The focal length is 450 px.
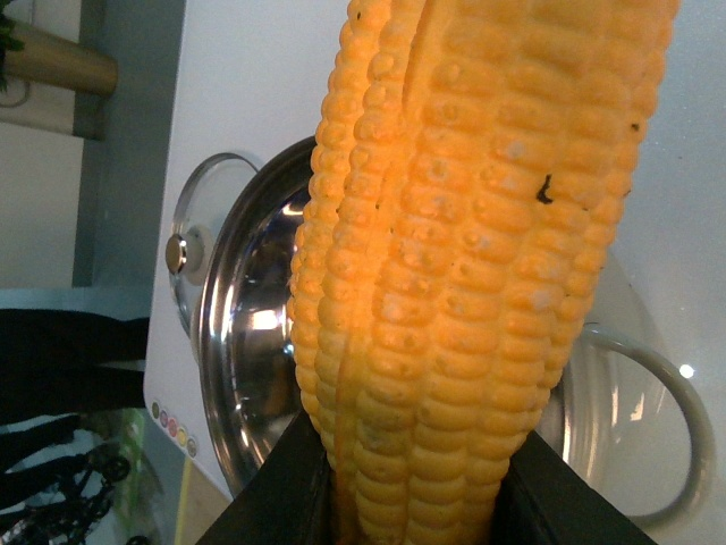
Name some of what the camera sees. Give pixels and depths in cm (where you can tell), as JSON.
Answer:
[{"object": "glass lid", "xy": [184, 252]}, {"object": "corn cob", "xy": [477, 284], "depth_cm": 6.2}]

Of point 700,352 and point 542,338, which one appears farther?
point 700,352

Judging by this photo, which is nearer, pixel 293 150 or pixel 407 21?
pixel 407 21

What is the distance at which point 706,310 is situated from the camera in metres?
0.236

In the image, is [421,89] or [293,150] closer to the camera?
[421,89]

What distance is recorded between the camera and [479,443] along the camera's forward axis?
0.066m

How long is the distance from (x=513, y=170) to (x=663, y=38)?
29mm

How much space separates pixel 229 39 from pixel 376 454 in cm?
58.4

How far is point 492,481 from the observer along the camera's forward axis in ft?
0.224

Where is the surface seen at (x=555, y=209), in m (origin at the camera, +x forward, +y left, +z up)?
(0.062, -0.026, 0.009)

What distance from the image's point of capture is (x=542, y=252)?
63 mm

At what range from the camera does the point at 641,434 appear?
0.252 metres

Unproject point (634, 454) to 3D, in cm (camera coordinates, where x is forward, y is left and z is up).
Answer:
(25.3, -15.4, -10.0)

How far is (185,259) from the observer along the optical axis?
467mm

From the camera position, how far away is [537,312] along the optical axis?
64 millimetres

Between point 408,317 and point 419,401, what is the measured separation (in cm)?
1.2

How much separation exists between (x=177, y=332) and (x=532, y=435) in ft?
2.024

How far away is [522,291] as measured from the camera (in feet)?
0.207
